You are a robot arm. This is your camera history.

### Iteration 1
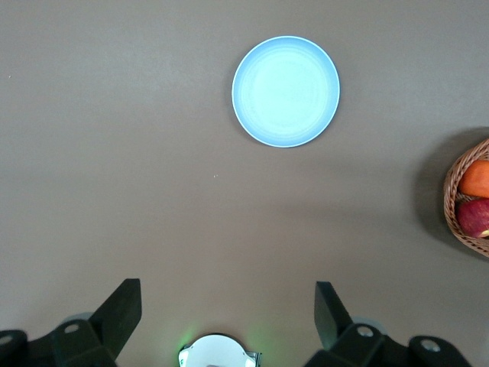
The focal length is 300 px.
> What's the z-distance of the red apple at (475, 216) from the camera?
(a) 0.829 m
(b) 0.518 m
(b)
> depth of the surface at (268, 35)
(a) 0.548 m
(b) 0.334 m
(a)

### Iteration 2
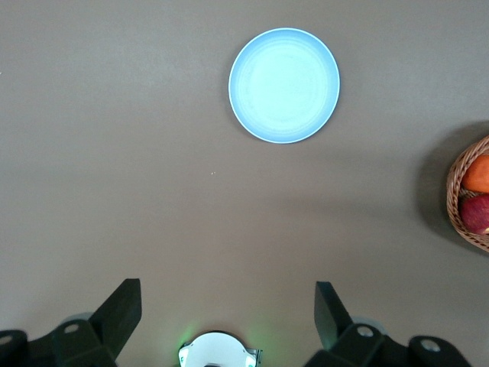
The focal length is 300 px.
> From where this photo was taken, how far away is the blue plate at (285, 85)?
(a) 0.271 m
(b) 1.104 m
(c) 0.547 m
(c)
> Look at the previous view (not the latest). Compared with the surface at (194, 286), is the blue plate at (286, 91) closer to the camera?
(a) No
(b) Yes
(b)

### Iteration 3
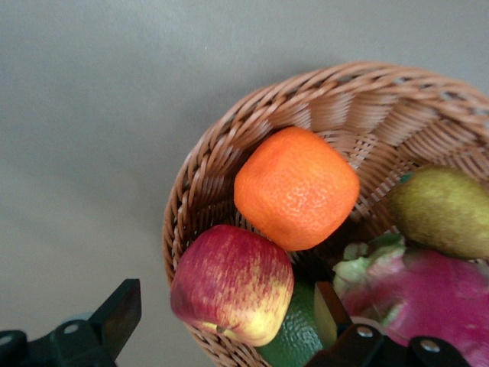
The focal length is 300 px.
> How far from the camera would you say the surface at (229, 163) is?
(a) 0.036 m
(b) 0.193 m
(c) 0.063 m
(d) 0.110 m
(b)
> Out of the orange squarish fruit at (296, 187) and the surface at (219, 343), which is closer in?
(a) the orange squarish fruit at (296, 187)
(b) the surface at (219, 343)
(a)
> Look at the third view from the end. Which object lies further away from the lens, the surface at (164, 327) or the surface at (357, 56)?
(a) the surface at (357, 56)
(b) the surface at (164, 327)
(b)

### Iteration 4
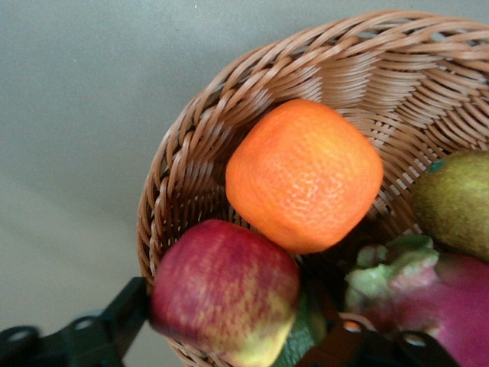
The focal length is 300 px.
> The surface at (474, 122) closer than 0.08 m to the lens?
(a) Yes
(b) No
(b)
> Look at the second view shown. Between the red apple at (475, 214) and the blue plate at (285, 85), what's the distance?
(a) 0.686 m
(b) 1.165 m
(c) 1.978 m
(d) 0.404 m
(d)
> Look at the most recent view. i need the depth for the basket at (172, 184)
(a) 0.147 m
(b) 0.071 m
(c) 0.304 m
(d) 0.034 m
(a)
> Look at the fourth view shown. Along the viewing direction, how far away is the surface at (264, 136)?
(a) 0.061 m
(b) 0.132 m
(b)
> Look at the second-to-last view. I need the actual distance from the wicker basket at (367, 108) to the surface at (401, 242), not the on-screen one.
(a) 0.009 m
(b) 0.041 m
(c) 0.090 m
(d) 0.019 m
(c)
